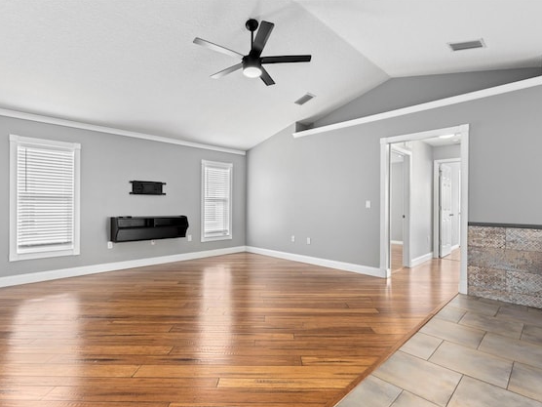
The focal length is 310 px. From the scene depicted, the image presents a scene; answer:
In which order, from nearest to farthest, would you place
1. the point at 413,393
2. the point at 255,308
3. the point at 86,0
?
the point at 413,393, the point at 86,0, the point at 255,308

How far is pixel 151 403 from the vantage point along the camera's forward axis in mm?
1810

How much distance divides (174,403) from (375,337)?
174 cm

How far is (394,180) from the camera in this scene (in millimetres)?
9553

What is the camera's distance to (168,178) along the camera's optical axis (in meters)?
6.06

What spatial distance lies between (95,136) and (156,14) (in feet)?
9.73

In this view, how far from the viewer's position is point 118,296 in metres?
3.91

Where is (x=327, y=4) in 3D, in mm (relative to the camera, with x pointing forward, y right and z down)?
(3053, 561, -1987)

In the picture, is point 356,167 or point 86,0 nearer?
point 86,0

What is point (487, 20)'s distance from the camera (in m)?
2.94

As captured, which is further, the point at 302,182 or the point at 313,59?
the point at 302,182

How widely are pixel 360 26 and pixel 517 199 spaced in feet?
9.01

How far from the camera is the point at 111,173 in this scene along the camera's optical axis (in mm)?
5316

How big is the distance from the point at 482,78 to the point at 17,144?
6551 mm

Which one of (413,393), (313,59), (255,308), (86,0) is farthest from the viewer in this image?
(313,59)

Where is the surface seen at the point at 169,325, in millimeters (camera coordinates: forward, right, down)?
(2975, -989, 1183)

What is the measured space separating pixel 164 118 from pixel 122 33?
2096 millimetres

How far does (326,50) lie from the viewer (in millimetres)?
3907

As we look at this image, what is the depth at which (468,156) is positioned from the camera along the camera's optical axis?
4.02m

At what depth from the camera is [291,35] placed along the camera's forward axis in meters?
3.53

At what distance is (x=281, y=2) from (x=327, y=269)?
4086 millimetres

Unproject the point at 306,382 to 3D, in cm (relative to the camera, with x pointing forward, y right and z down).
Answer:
(203, 24, 118)
